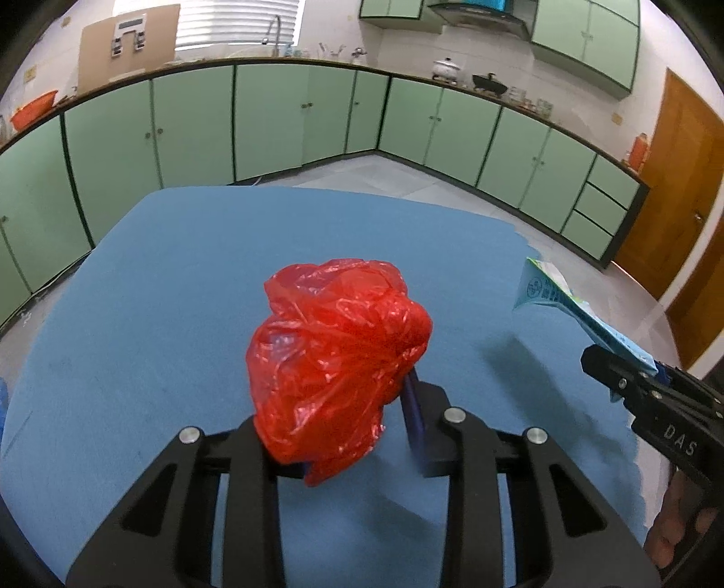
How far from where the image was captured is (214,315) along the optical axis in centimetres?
18.6

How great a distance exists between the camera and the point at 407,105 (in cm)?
183.7

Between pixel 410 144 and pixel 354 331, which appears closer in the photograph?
pixel 354 331

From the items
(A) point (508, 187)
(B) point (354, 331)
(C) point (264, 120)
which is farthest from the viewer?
(A) point (508, 187)

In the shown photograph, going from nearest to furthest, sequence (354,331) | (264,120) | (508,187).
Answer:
(354,331), (264,120), (508,187)

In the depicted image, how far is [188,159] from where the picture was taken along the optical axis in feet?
3.475

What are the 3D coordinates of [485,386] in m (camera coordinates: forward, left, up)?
(0.177, -0.086, -0.063)

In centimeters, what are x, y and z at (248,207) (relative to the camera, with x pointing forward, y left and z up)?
(30.0, 13.8, 10.7)

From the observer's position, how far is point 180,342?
0.164 m

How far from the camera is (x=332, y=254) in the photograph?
25.6cm

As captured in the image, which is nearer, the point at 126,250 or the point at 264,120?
the point at 126,250

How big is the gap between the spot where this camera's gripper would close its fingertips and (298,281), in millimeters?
55

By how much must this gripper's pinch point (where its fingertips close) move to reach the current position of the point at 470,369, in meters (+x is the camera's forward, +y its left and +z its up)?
(0.055, -0.077, -0.017)

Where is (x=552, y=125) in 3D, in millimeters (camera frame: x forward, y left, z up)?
(1271, -1254, 1142)

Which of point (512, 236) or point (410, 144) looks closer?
point (512, 236)

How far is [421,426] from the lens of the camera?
0.247 feet

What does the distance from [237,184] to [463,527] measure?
5.617ft

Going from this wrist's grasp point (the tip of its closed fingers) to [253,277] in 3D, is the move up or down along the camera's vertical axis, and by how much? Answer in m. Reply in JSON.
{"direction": "up", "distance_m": 0.052}

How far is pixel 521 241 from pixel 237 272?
0.350 m

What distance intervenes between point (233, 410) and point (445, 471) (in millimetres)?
127

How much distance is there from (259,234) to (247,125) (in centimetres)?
138.1

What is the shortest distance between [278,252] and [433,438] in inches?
8.64

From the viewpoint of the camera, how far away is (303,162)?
1697 millimetres

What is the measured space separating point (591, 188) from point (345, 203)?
1.937 meters

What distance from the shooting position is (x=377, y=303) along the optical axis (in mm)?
91

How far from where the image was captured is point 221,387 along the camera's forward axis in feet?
0.490

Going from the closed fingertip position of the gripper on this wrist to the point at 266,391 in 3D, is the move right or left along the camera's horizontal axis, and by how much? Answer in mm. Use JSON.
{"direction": "left", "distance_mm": 28}
